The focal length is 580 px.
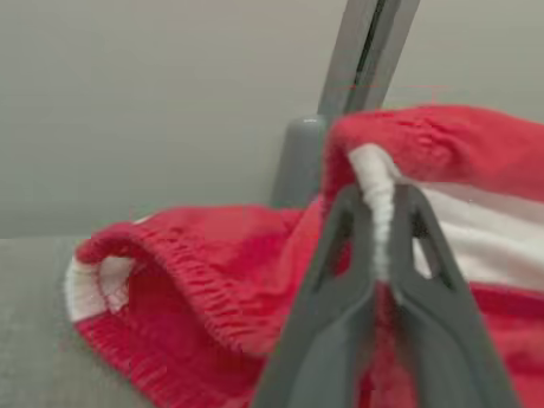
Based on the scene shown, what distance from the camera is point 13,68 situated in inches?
14.49

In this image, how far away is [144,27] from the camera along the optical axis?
0.366 metres

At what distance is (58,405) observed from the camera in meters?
0.218

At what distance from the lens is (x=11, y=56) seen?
36.3 centimetres

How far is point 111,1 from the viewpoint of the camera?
351 millimetres

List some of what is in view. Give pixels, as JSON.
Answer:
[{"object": "puckered elastic waistband", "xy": [156, 323]}]
